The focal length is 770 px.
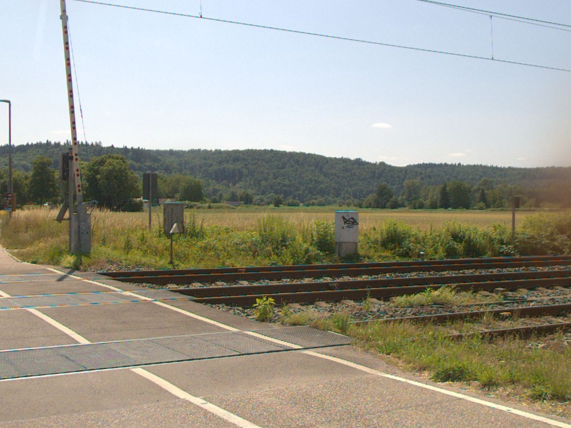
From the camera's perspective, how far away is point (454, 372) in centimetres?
742

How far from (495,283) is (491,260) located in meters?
8.01

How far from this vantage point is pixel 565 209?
108 feet

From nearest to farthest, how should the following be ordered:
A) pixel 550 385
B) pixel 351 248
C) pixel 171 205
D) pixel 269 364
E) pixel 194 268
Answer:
1. pixel 550 385
2. pixel 269 364
3. pixel 194 268
4. pixel 171 205
5. pixel 351 248

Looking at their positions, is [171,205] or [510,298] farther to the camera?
[171,205]

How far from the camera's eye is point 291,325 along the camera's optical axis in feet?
35.8

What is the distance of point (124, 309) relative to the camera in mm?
11878

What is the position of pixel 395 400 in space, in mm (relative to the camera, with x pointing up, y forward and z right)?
(-1507, 6605, 926)

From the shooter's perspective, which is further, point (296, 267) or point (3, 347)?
point (296, 267)

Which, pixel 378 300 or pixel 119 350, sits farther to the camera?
pixel 378 300

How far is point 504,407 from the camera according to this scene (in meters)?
6.45

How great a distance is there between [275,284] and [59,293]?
439cm

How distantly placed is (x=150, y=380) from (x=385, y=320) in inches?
172

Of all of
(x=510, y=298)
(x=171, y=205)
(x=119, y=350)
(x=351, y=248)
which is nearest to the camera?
(x=119, y=350)

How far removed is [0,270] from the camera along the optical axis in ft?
59.5

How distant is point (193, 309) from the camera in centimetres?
1196

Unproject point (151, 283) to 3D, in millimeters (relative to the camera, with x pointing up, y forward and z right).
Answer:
(-1391, 16073, -2798)

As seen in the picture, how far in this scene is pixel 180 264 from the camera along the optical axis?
69.8 ft

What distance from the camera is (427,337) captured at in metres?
9.69

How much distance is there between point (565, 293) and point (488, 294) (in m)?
1.66

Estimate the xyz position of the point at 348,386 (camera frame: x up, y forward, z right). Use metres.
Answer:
(-1.49, 7.04, 0.57)

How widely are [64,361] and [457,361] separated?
4.07 m

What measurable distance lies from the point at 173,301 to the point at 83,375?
526 cm
